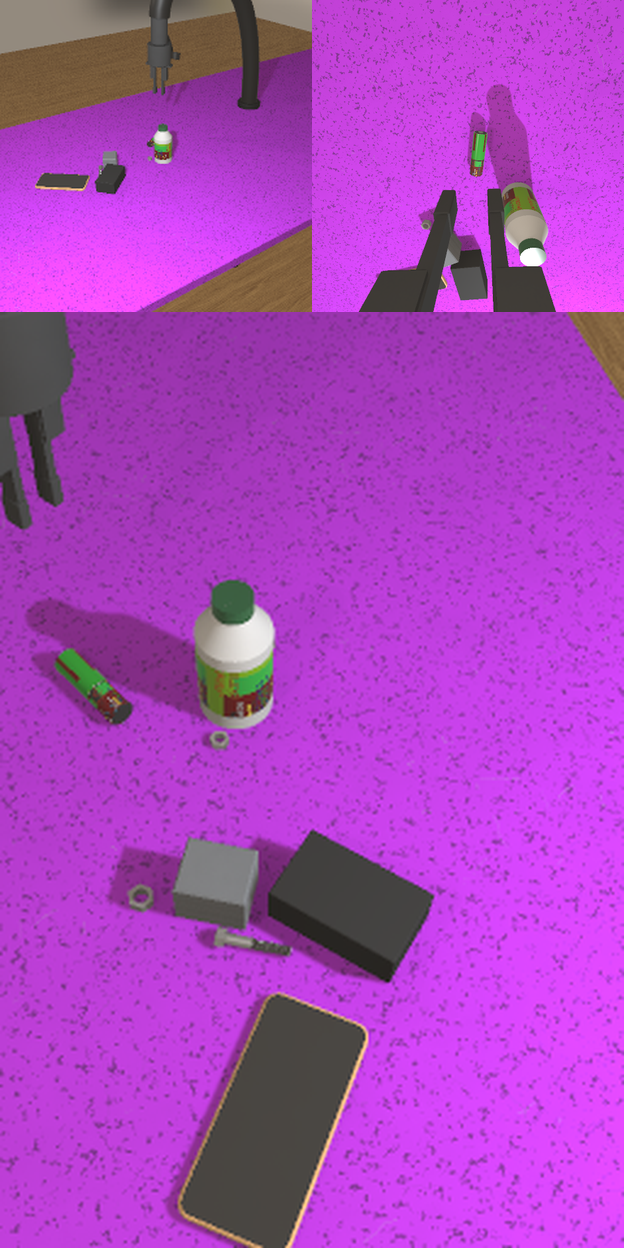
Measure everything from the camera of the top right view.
(1) fingertips to the nut at (x=424, y=225), full move in tool frame pls
1) right: 10.7 centimeters / down: 18.2 centimeters / forward: 17.1 centimeters
2) left: 10.7 centimeters / down: 18.2 centimeters / forward: 17.1 centimeters
3) left: 10.7 centimeters / up: 18.2 centimeters / forward: 17.1 centimeters
4) right: 10.7 centimeters / up: 18.2 centimeters / forward: 17.1 centimeters
Solution: 2
(2) fingertips to the box at (x=470, y=275), full move in tool frame pls
1) left: 1.8 centimeters / down: 27.0 centimeters / forward: 13.3 centimeters
2) left: 1.8 centimeters / up: 27.0 centimeters / forward: 13.3 centimeters
Solution: 1
(3) fingertips to the bottle at (x=525, y=223), full move in tool frame pls
1) right: 5.9 centimeters / down: 9.2 centimeters / forward: 7.8 centimeters
2) left: 5.9 centimeters / up: 9.2 centimeters / forward: 7.8 centimeters
3) left: 5.9 centimeters / down: 9.2 centimeters / forward: 7.8 centimeters
4) right: 5.9 centimeters / up: 9.2 centimeters / forward: 7.8 centimeters
Solution: 1
